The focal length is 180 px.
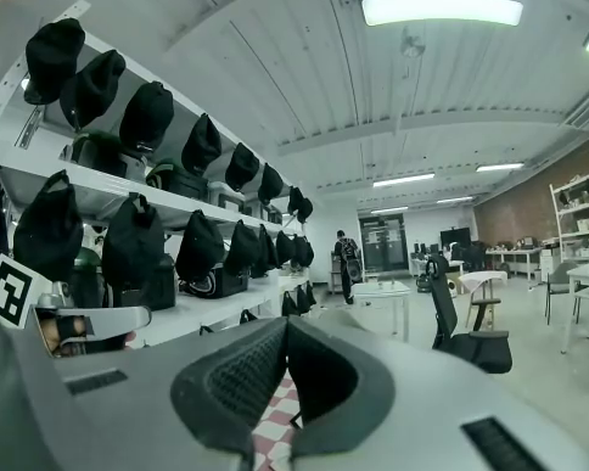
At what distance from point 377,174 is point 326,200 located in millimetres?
1400

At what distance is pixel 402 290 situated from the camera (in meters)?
1.831

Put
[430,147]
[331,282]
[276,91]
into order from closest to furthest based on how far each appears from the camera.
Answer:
[276,91]
[430,147]
[331,282]

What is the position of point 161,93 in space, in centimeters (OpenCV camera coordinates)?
(-38.3, -41.1, 37.0)

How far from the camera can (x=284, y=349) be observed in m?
0.098

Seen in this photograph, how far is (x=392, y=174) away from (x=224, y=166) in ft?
12.712

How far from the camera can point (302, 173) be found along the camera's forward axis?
357.9cm

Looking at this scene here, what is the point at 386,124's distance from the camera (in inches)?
79.76

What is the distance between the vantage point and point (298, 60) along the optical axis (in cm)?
124.1

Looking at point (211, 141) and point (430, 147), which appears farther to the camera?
point (430, 147)

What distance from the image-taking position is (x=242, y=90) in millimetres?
1527

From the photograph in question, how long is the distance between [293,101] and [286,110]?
15.3 cm

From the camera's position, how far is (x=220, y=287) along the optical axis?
869mm

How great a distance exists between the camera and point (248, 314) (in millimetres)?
803

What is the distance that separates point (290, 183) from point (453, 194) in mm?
5074

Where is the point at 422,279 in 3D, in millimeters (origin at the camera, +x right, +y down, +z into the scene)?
(3313, 1146, 4172)

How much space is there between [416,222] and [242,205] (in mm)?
4967

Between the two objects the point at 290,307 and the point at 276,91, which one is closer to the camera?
the point at 290,307

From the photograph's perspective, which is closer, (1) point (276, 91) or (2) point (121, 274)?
(2) point (121, 274)

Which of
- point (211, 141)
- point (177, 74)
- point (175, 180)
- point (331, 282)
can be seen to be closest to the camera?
point (211, 141)

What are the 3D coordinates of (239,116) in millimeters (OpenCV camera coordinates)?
(-654, -1428, 1894)

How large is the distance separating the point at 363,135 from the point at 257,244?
85.70 inches

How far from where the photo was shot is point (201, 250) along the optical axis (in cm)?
53.3
